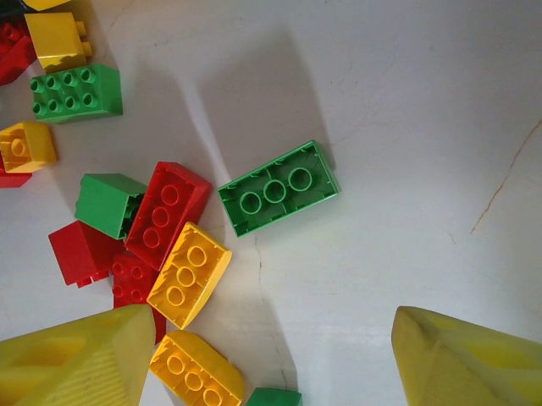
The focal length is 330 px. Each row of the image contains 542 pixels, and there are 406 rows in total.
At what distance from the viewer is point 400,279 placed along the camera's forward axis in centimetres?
18.8

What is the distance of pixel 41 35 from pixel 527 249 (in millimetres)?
320

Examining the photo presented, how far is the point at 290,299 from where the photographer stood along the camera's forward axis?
21.0 centimetres

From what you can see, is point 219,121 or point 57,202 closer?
point 219,121

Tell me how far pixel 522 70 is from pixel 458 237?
0.088m

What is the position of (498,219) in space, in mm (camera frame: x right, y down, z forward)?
(118, 9, 170)

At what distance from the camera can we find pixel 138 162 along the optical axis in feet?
0.784

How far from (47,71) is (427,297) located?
0.293m

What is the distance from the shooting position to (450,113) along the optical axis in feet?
0.566

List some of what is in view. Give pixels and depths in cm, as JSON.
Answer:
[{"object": "upturned green lego", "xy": [278, 187], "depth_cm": 18.9}]

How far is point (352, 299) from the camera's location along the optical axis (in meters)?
0.198

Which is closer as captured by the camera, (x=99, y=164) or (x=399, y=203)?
(x=399, y=203)

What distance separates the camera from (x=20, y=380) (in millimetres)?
59

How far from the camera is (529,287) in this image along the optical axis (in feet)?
0.550

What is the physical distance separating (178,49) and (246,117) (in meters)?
0.069

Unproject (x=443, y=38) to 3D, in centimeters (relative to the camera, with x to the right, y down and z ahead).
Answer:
(9.0, -8.5, 17.1)

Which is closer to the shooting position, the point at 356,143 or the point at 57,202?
the point at 356,143

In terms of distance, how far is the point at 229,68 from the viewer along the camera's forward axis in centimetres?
21.0
